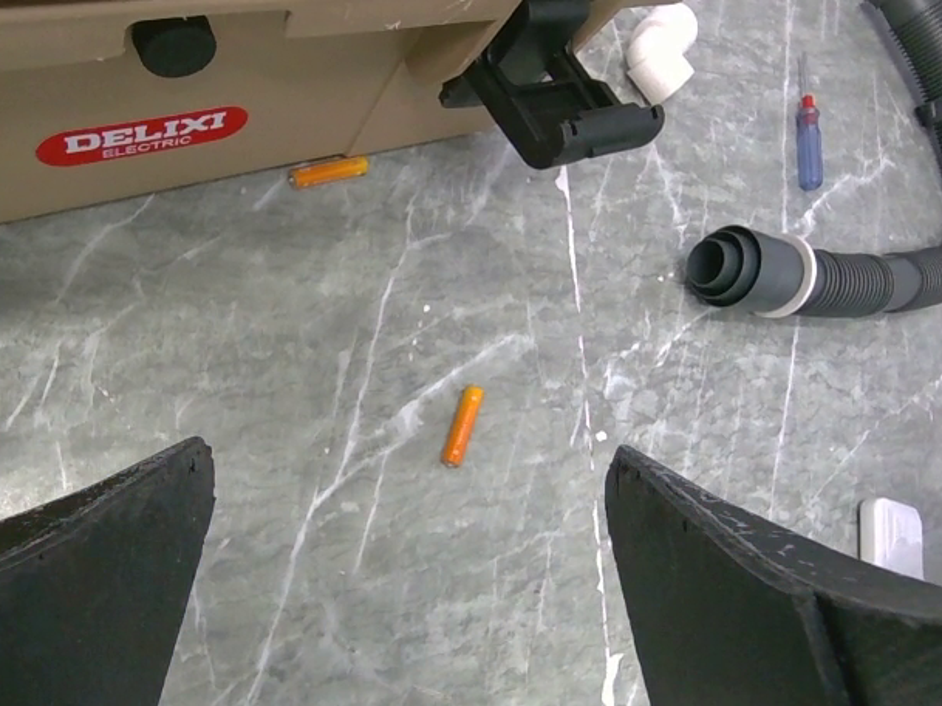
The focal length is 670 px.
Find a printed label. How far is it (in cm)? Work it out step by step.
Pixel: (121, 140)
Endpoints: (36, 154), (247, 121)
Size in the image = sqrt((247 - 36)**2 + (154 - 121)**2) = 214 px
Physical size ~ 7.9 cm
Distance from the camera = focal length * physical size / size in the image = 670 * 7.9 / 214 = 24.7 cm
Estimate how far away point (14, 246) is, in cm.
28.7
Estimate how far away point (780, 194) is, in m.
0.514
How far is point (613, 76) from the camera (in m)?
0.465
